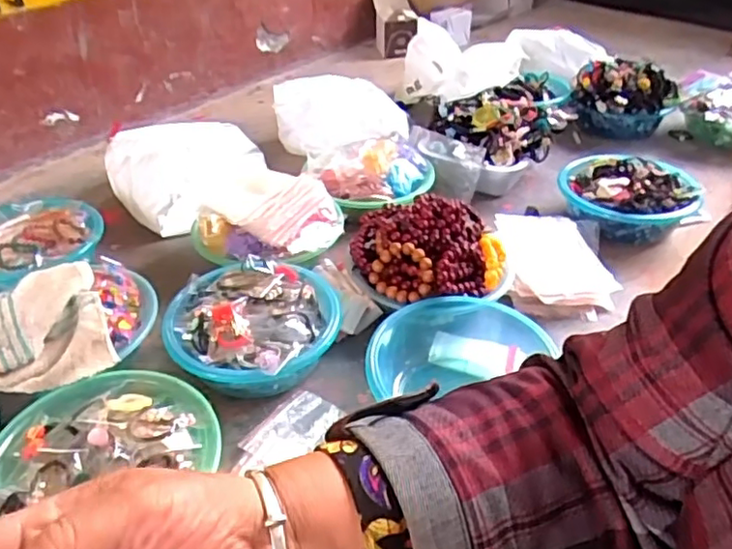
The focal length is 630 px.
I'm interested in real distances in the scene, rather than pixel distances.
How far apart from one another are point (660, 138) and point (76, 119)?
4.327 feet

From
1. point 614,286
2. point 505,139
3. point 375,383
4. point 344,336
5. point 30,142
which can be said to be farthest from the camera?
point 30,142

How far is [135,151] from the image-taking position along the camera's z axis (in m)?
1.114

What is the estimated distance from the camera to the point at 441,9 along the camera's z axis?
190.4 cm

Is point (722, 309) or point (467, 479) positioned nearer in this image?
point (722, 309)

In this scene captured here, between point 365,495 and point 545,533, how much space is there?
0.321 ft

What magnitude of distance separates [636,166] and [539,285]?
1.249 ft

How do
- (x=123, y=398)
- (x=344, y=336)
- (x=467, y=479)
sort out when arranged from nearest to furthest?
1. (x=467, y=479)
2. (x=123, y=398)
3. (x=344, y=336)

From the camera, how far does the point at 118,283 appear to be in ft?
2.767

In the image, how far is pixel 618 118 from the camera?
53.87 inches

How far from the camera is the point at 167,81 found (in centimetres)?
156.7

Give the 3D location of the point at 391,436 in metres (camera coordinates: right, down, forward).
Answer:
(0.012, 0.079, 0.307)

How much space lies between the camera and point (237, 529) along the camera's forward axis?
0.830 feet

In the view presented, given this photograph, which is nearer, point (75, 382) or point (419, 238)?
point (75, 382)

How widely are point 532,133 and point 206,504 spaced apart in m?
1.062

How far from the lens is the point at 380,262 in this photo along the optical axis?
2.798 feet

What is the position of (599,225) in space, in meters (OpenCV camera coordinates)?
(0.386, -0.081, 1.055)

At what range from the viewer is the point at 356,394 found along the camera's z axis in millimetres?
806

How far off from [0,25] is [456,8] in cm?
130.5

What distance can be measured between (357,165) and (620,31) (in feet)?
4.702

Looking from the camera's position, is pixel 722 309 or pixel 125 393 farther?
pixel 125 393

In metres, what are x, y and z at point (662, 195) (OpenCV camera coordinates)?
(0.488, -0.130, 1.052)

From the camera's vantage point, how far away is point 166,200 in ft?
3.486
